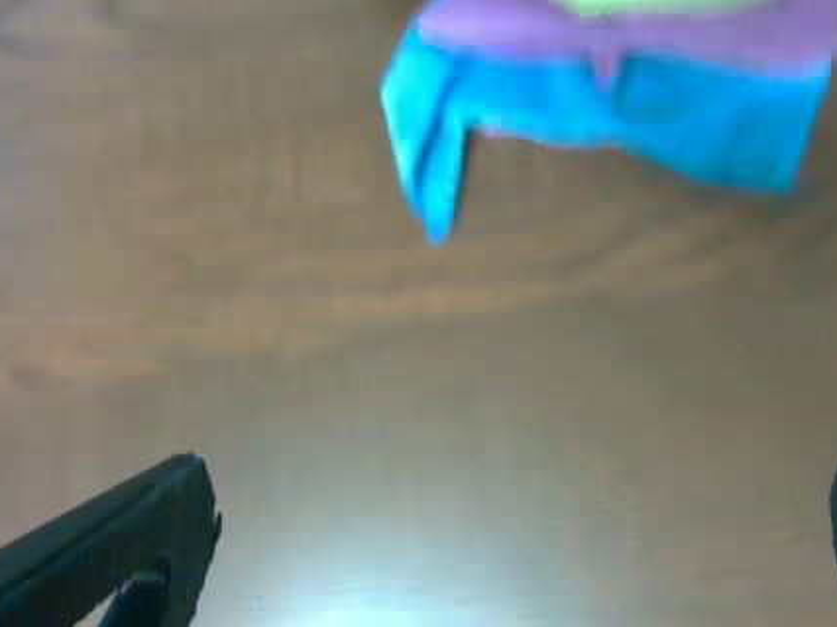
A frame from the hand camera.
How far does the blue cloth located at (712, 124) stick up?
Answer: approx. 42 mm
